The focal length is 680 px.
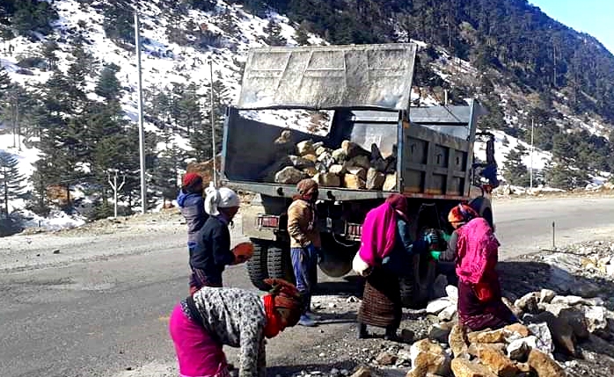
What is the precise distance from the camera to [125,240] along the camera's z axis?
13730 mm

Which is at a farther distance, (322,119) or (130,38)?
(130,38)

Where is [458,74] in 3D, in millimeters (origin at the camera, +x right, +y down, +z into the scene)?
(15248, -11494, 67345)

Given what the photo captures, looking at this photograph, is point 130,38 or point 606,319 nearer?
point 606,319

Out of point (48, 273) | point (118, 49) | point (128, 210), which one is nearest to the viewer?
point (48, 273)

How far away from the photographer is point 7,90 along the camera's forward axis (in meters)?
38.6

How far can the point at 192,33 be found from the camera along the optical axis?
53.6 m

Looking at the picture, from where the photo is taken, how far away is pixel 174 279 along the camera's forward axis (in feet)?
31.0

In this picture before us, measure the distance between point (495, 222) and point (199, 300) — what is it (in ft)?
48.3

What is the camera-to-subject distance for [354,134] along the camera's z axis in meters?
9.61

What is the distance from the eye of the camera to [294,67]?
8.42 m

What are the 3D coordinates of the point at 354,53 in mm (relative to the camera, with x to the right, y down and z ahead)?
(584, -1647, 8177)

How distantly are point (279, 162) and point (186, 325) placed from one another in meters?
4.79

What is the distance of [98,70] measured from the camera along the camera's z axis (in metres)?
44.7

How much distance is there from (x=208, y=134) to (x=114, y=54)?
1670 cm

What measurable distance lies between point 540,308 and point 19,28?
4774cm

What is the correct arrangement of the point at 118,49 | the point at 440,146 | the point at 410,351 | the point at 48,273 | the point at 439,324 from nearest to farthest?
the point at 410,351 → the point at 439,324 → the point at 440,146 → the point at 48,273 → the point at 118,49

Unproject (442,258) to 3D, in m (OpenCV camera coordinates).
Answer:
(1.40, 0.73, 7.00)

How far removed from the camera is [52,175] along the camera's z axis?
30.3m

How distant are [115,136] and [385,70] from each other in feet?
88.1

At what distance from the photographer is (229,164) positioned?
7.75m

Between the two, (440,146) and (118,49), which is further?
(118,49)

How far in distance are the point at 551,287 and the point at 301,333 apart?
13.5 feet
